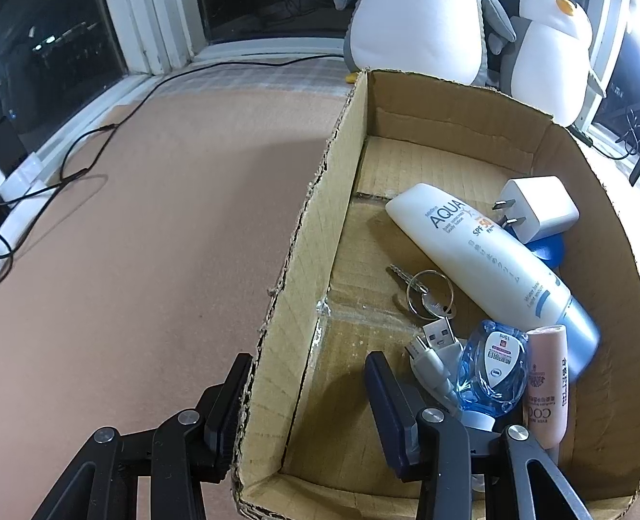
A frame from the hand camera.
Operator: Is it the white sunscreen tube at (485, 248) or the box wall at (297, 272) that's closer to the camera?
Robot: The box wall
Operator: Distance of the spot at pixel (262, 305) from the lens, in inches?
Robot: 5.9 inches
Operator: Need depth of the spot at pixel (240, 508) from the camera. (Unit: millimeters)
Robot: 49 millimeters
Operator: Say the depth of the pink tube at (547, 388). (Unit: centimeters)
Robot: 8.5 centimeters
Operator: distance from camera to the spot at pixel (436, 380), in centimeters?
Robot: 10.3 centimeters
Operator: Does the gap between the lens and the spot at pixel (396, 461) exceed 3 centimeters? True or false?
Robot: True
